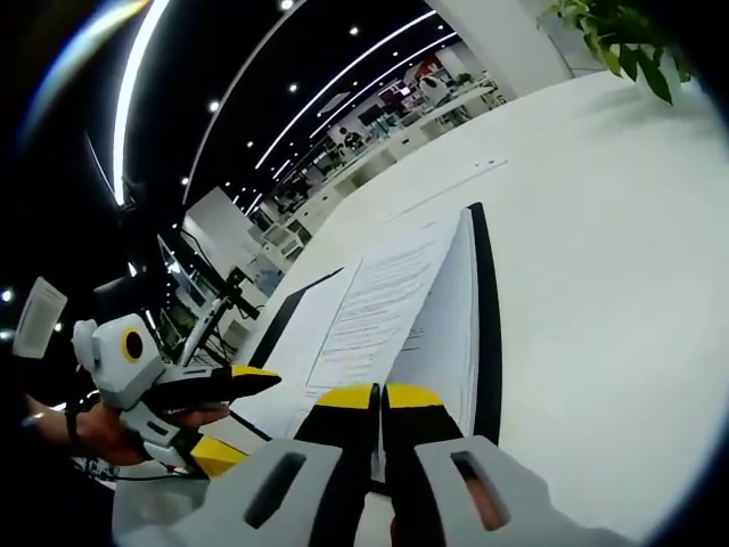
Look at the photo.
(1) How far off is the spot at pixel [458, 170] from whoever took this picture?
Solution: Approx. 16.9 inches
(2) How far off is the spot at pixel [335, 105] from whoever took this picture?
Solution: Approx. 191.0 inches
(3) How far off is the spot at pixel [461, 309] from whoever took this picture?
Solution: Approx. 7.2 inches
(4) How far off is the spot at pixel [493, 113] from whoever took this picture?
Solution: Approx. 24.3 inches
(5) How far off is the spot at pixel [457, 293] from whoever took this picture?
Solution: Approx. 7.8 inches
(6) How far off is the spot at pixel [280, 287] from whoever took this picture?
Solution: Approx. 28.0 inches
